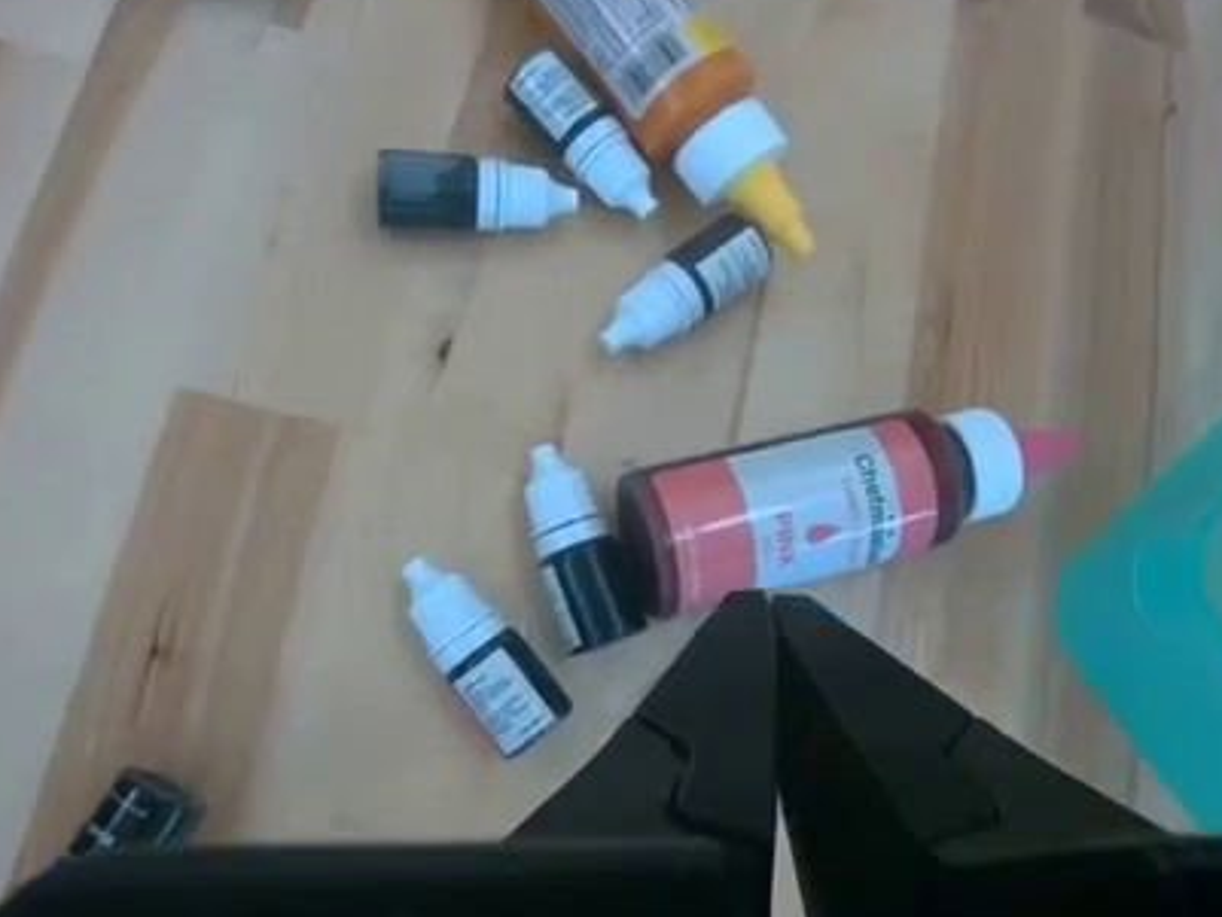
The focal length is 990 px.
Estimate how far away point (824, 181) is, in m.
0.281
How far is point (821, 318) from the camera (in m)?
0.271
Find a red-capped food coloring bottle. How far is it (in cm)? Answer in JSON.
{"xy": [781, 513], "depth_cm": 21.9}
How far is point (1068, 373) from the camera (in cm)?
28.6
